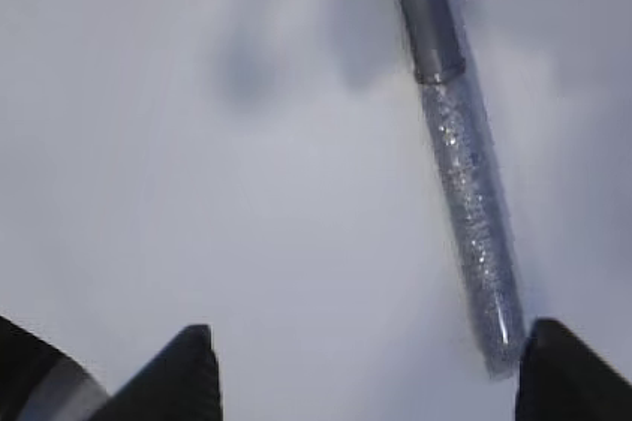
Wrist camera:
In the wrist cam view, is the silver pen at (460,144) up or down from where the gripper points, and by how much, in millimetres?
up by 3 millimeters
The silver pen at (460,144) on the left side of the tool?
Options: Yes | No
No
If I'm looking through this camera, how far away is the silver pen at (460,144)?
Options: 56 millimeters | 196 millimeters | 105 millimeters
196 millimeters
